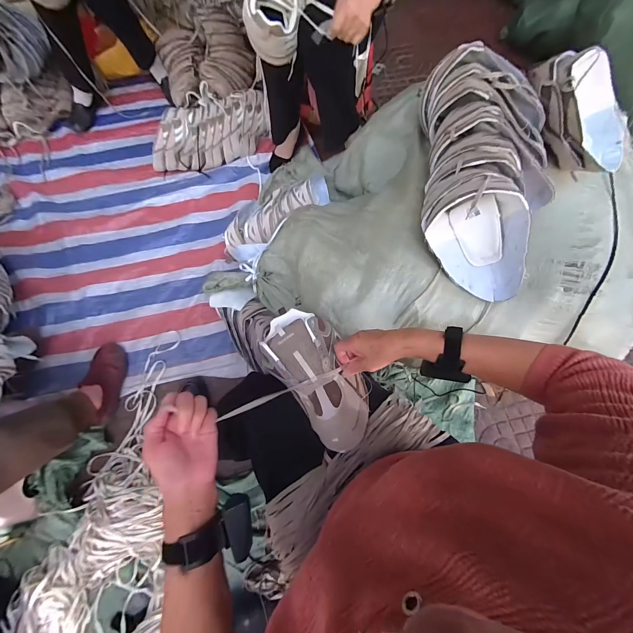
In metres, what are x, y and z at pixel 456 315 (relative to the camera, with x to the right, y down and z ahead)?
(0.305, -0.002, 0.603)

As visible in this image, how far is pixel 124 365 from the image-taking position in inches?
34.48

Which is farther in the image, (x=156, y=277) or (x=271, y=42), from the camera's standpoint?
(x=156, y=277)

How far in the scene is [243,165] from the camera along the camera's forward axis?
1.123m

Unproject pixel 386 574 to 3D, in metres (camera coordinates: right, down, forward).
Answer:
(0.054, 0.197, 0.212)

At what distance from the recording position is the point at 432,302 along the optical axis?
1.964ft

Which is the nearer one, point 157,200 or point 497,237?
point 497,237

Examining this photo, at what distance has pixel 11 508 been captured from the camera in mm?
629

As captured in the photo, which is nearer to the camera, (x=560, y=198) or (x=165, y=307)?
(x=560, y=198)

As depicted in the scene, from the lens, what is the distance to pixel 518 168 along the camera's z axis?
1.641 feet

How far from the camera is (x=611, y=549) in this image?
5.68 inches

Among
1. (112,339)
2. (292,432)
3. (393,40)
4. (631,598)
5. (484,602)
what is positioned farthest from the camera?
(393,40)

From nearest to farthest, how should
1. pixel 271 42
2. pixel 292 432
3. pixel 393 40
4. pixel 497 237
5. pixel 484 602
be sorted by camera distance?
pixel 484 602 → pixel 292 432 → pixel 497 237 → pixel 271 42 → pixel 393 40

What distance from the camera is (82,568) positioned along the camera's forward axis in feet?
2.099

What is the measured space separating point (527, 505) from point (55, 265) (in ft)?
4.501

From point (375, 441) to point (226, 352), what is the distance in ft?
1.971

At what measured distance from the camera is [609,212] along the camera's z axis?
61.5 cm

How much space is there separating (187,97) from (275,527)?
1462 millimetres

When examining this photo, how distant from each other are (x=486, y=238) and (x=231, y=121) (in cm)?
100.4

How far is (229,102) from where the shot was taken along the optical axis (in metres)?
1.026

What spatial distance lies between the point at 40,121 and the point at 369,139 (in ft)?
4.388

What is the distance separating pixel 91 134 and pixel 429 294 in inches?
58.82

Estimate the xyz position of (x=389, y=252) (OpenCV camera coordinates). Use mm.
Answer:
(165, -145, 626)
